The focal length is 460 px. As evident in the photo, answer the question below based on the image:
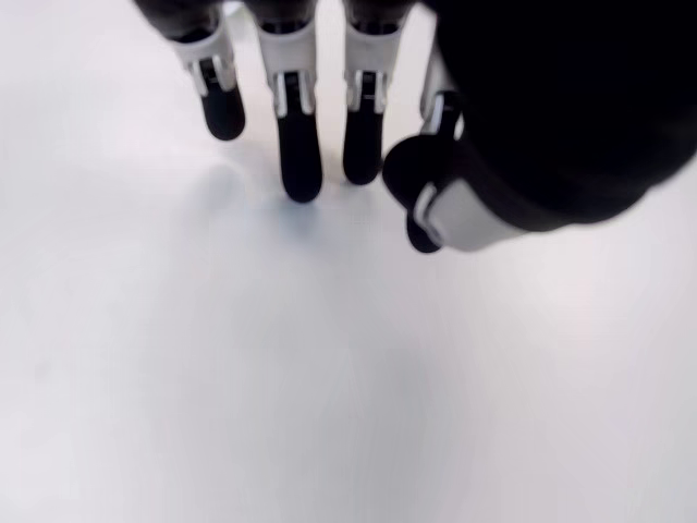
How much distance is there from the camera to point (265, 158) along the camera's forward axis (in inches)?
5.55

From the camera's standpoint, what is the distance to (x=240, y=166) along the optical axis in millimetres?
136

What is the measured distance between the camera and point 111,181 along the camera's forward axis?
0.119 meters

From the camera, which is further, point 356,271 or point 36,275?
point 356,271

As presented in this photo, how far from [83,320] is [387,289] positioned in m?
0.089

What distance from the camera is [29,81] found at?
0.407 feet

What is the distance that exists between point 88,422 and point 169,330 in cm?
3.4

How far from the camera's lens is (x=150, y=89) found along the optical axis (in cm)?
13.9

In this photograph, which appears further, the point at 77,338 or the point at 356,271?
the point at 356,271

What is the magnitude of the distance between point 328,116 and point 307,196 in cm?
4.3

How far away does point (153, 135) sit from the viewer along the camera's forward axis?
0.429 ft

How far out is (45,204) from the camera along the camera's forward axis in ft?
0.357

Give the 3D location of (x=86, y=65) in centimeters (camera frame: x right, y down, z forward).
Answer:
(-9.8, -7.5, 13.5)

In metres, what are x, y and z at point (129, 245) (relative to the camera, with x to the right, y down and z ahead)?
(-0.059, -0.005, 0.113)

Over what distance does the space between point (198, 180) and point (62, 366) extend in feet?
0.222

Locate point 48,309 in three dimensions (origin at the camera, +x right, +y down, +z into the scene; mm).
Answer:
(-79, 12, 98)

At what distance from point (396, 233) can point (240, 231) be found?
0.051m

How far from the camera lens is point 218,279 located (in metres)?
0.120

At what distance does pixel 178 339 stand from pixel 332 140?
0.283ft

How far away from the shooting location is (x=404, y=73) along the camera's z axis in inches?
7.43
